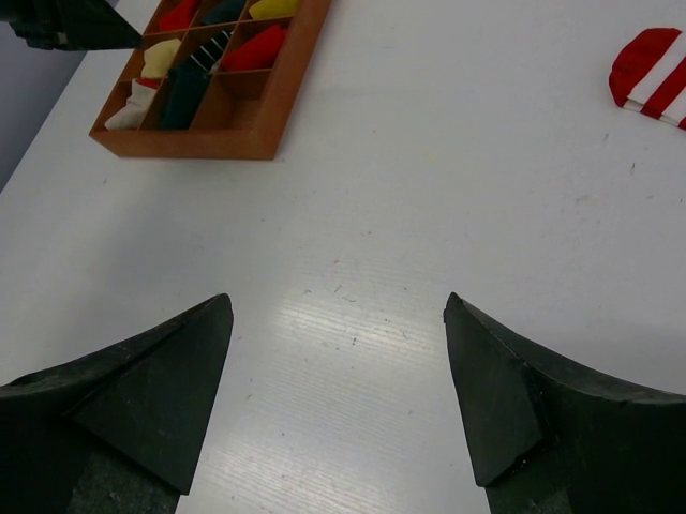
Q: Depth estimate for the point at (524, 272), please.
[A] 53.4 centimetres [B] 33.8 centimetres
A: B
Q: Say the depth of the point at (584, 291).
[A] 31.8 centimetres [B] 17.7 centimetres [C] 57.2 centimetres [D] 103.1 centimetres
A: A
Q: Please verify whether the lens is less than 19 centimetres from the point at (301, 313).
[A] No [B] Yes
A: A
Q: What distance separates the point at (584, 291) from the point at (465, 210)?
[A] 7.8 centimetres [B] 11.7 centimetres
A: B
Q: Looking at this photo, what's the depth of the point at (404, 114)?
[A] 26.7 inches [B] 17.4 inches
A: B
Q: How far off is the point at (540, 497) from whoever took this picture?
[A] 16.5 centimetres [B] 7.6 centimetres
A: B
